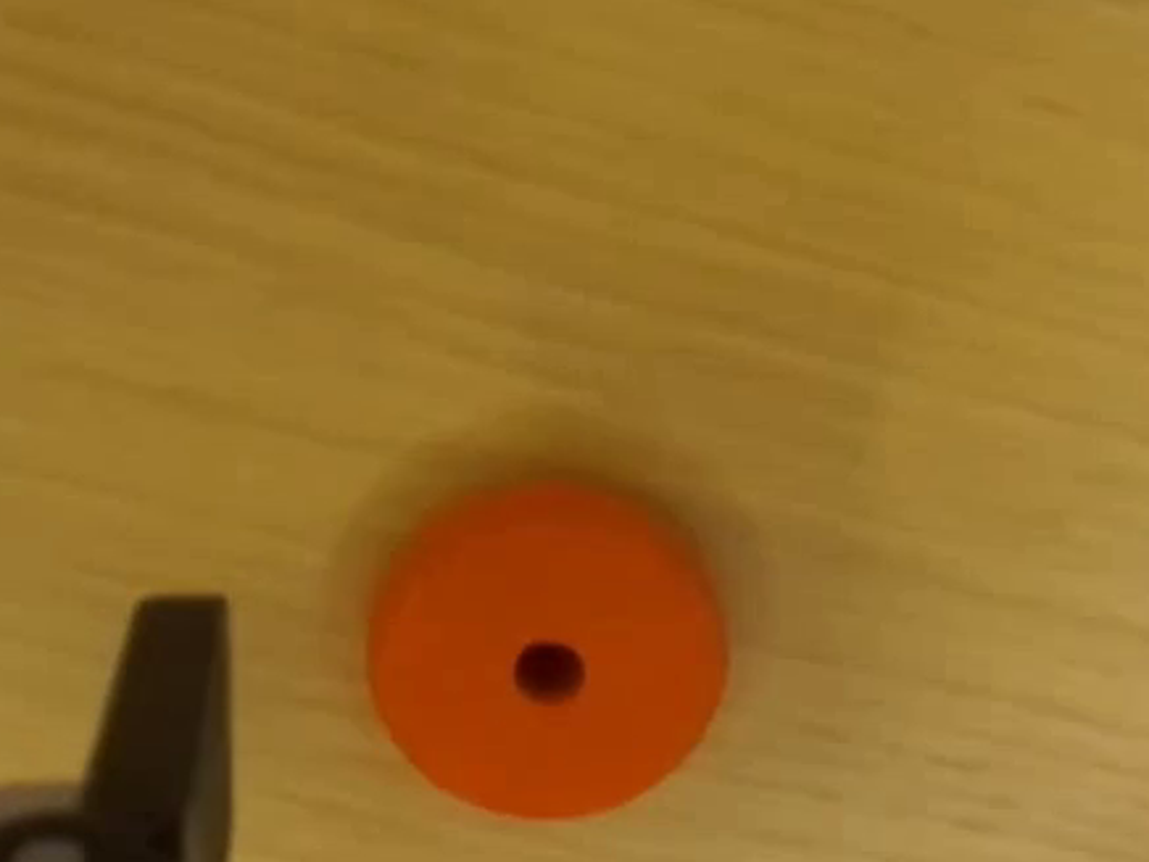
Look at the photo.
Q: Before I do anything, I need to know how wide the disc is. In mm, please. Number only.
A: 38
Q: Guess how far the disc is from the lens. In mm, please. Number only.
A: 198
